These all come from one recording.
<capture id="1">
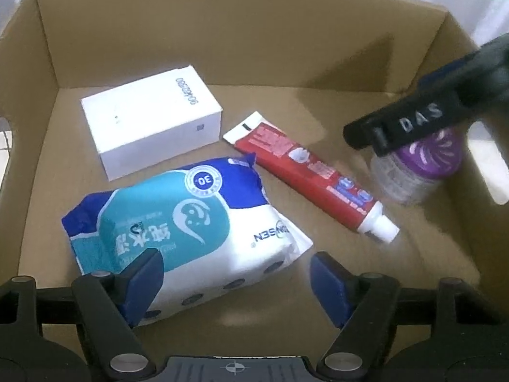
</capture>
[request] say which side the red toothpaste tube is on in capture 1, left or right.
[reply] Right.
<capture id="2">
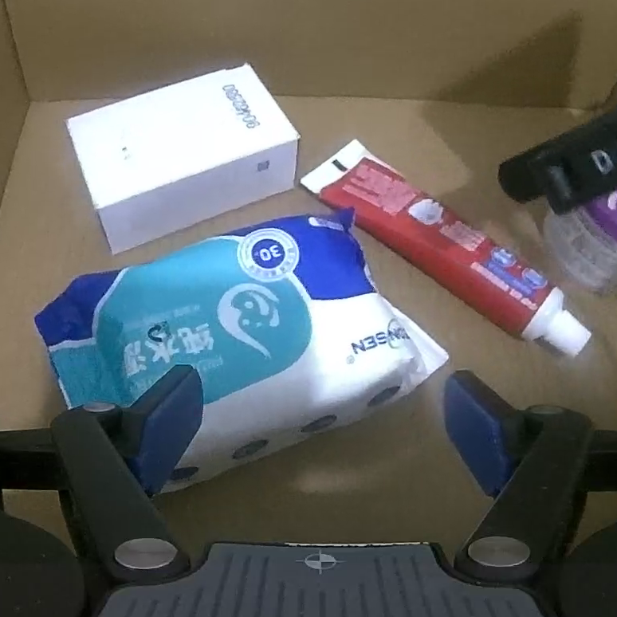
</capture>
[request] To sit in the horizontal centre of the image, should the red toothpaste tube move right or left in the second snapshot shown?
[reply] Left.
